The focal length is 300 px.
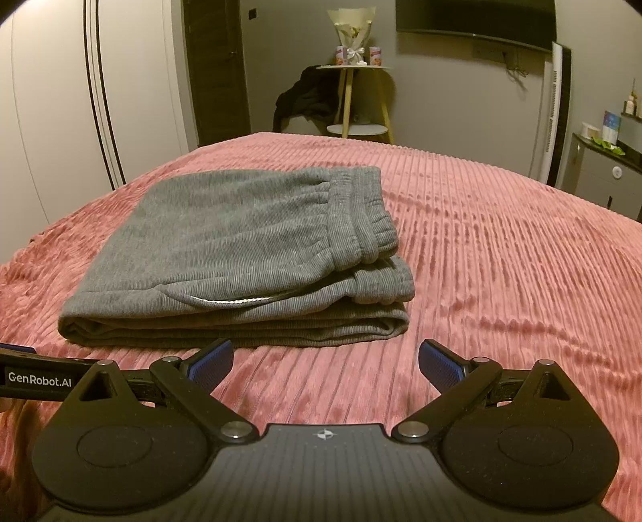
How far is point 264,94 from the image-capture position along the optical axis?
2274mm

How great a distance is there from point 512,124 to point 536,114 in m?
0.19

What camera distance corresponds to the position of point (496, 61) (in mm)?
1323

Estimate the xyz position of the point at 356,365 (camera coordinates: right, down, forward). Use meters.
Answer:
(0.023, 0.076, 0.232)

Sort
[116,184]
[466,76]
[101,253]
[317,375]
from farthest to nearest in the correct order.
[466,76], [116,184], [101,253], [317,375]

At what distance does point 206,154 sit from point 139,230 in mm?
461

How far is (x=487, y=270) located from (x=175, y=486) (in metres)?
0.36

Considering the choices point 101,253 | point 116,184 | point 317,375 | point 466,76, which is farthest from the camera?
point 466,76

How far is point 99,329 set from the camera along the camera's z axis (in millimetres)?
239

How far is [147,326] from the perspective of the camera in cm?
23.9

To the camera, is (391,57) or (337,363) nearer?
(337,363)

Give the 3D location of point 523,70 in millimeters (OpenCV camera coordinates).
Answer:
(1246, -1271, 1253)

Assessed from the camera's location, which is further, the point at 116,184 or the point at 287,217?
the point at 116,184

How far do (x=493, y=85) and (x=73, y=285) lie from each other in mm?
2211

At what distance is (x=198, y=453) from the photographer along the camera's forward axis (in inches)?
1.80

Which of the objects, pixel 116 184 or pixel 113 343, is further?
pixel 116 184

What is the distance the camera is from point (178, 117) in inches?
52.20

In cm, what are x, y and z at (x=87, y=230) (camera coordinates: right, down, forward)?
(-46.4, -7.7, 43.1)

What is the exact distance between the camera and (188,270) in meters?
0.26

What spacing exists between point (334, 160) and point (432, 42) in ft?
5.57

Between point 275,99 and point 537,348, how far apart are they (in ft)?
8.67

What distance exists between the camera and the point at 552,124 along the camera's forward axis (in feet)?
3.83

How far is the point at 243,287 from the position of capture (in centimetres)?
24.0
